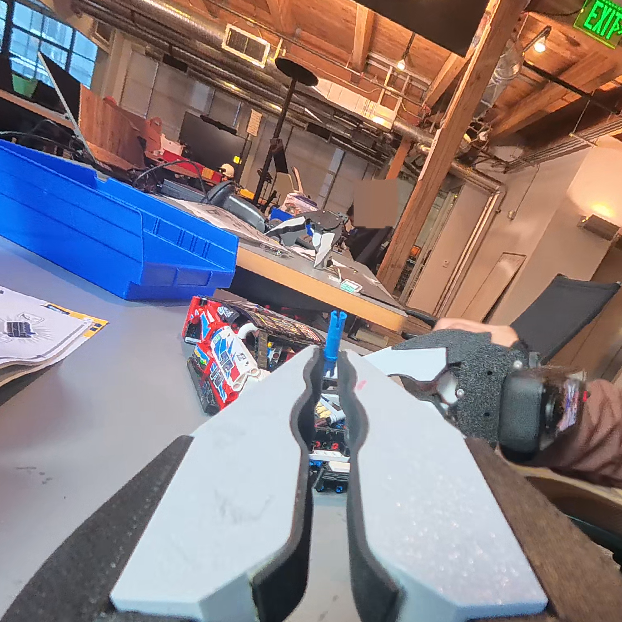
What's the depth to the small blue plastic pin at (333, 337)? Answer in a sentence.

The camera depth at the small blue plastic pin at (333, 337) is 0.14 m.

I'm checking: the surface at (592, 61) further than 3 m from the camera? Answer yes or no.

Yes.

distance from camera to the surface at (568, 49)? Answer in a sentence.

Looking through the camera, the surface at (568, 49) is about 5.03 m away.

Range to the surface at (474, 79)? Answer in a sentence.

Relative to the camera, the surface at (474, 79) sits at a depth of 3.88 m.

The surface at (471, 613) vs the surface at (511, 71), which is nearer the lens? Answer in a sentence.

Of the surface at (471, 613) and the surface at (511, 71), the camera is closer to the surface at (471, 613).

Estimate the camera's range to the surface at (87, 321). Answer in a sentence.

From the lens, the surface at (87, 321) is about 0.44 m away.

